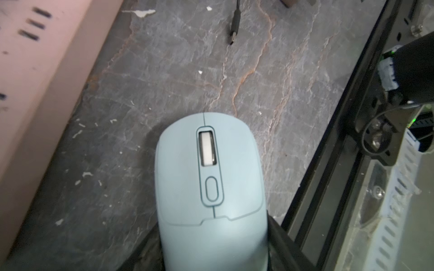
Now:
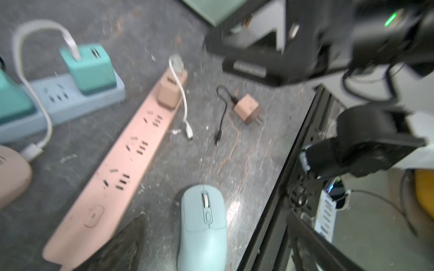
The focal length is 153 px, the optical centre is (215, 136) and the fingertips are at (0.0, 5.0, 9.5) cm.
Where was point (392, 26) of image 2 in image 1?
out of view
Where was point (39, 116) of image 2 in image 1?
out of view
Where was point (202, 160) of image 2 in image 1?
[202, 74]
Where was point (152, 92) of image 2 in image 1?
out of view
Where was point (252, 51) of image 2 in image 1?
out of view
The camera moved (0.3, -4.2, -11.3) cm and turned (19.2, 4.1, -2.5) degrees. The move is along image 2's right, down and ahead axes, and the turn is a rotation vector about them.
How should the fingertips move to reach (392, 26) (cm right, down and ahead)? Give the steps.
In image 1: out of view, so can't triangulate
Estimated depth: about 11.5 cm
Right of the camera: about 13.4 cm
Down from the camera: about -7.7 cm
Offset = (right, down, depth) - fingertips = (13.4, -7.7, 11.5) - (0.0, 5.0, 9.5) = (13.4, -12.7, 2.0) cm
Would closing now pinch that exact spot? no
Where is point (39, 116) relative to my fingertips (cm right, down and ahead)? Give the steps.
In image 1: out of view, so can't triangulate
Estimated depth: about 16.7 cm
Right of the camera: about -19.3 cm
Down from the camera: about -2.0 cm
Offset = (right, down, depth) - fingertips = (-19.3, -2.0, 16.7) - (0.0, 5.0, 9.5) = (-19.3, -7.0, 7.2) cm
Would closing now pinch that exact spot? no
